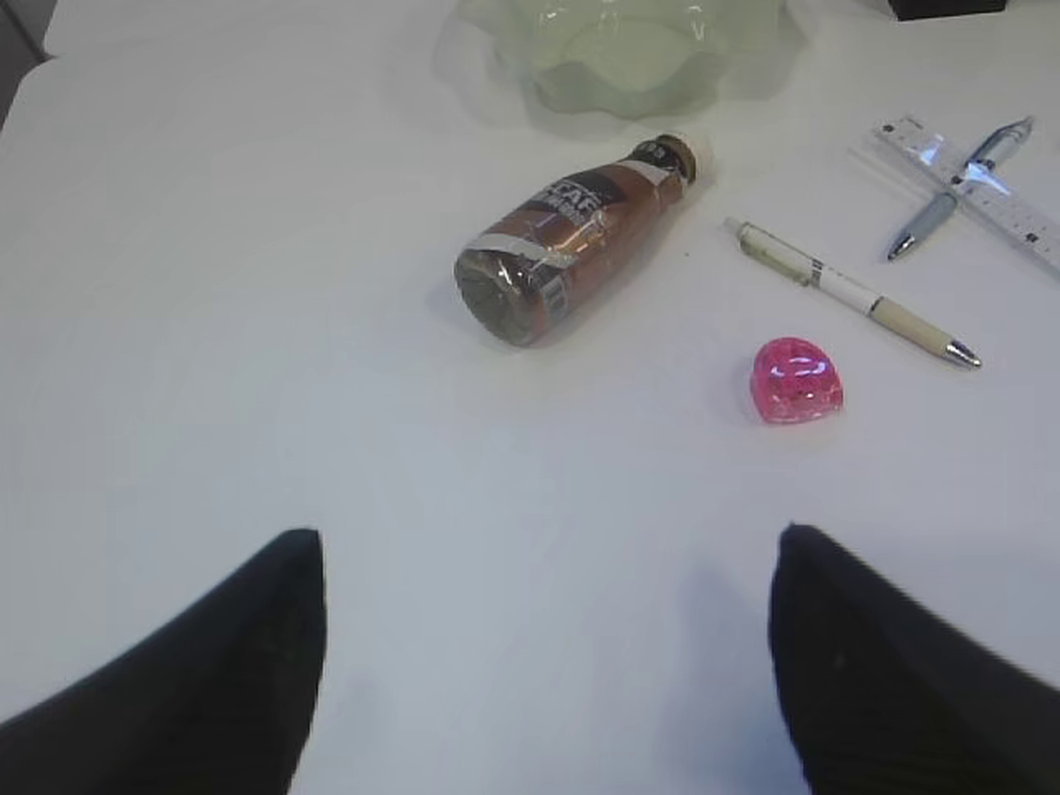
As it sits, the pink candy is 1.8cm tall.
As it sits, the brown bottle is 6.0cm tall.
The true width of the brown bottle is 5.5cm.
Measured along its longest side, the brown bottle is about 15.4cm.
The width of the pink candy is 4.0cm.
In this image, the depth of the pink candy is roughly 38.1cm.
